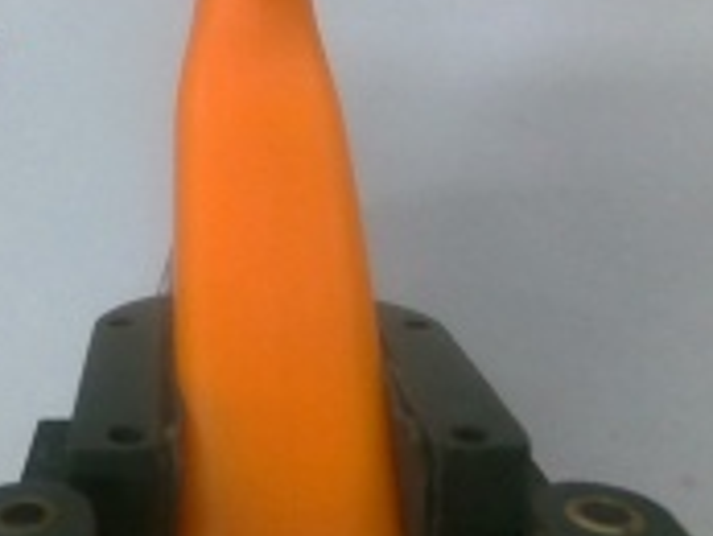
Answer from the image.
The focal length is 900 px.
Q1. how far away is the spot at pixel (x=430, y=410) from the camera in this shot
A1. around 3.2 in

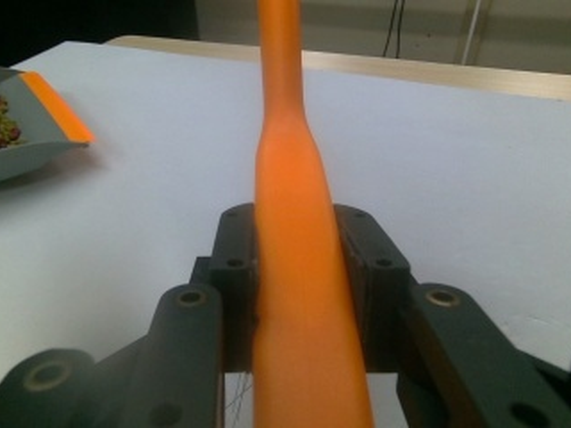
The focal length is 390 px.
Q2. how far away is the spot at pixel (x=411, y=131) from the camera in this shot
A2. around 11.5 in

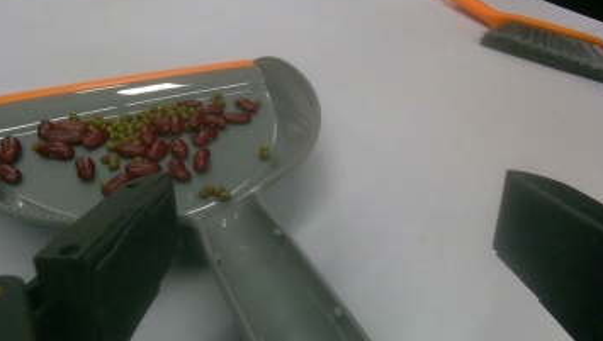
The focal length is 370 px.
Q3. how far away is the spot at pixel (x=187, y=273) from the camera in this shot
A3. around 5.9 in

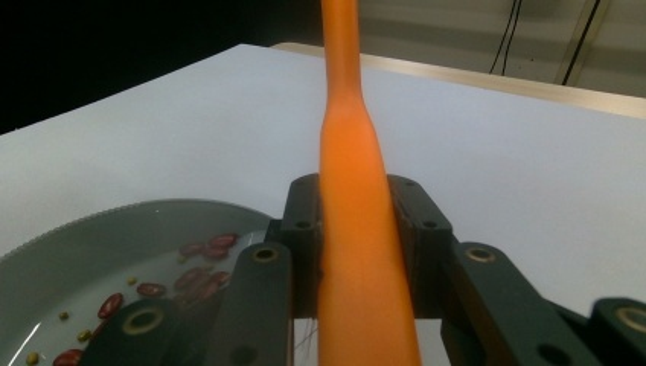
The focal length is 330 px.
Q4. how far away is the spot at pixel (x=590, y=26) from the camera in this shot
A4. around 42.4 in

